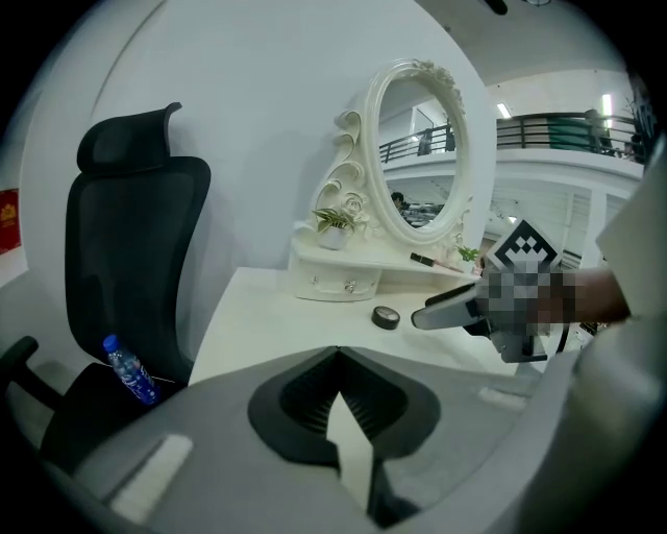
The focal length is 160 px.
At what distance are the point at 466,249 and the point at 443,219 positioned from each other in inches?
5.86

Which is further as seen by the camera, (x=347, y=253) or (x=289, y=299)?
(x=347, y=253)

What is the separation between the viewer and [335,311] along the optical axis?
26.9 cm

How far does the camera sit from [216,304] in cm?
39.8

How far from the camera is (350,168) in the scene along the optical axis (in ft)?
1.07

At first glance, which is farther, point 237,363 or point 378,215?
point 378,215

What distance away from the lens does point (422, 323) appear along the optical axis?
17.8 centimetres

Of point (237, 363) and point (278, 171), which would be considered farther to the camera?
point (278, 171)

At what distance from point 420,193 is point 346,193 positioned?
4225 mm

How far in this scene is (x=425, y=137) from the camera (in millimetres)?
3032

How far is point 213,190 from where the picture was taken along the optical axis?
317 millimetres

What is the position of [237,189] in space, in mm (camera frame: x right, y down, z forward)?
(-247, -201, 337)

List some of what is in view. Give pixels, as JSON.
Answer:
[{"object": "black mesh office chair", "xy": [137, 239]}, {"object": "clear blue-capped water bottle", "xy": [129, 368]}]

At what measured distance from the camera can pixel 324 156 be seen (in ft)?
1.21

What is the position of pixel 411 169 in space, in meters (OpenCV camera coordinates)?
(1.971, -2.562, 3.441)

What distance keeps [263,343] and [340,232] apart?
8.70 inches

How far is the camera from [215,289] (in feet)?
1.27

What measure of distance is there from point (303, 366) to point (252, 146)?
0.47 m
